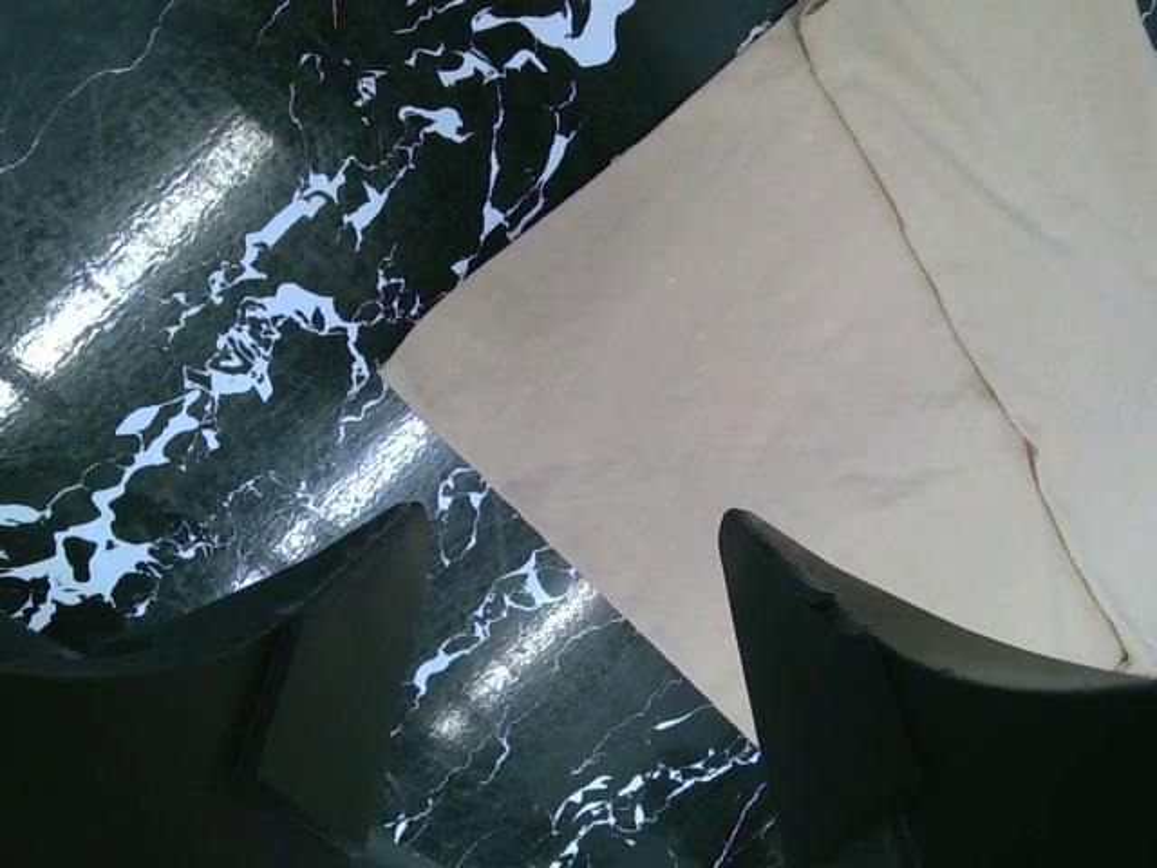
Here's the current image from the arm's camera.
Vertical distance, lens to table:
10.2in.
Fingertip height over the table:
5.0in.
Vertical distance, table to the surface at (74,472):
0.0in.
